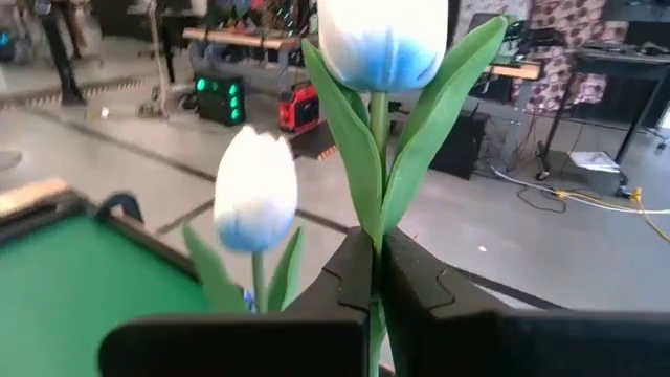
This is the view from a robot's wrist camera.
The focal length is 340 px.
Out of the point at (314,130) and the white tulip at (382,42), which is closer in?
the white tulip at (382,42)
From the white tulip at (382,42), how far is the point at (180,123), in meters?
3.68 metres
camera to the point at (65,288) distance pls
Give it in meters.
0.47 metres
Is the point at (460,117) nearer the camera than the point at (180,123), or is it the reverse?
the point at (460,117)
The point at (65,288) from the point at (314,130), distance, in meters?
2.98 metres
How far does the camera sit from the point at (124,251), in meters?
0.54 metres
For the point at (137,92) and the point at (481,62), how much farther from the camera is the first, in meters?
4.00 metres
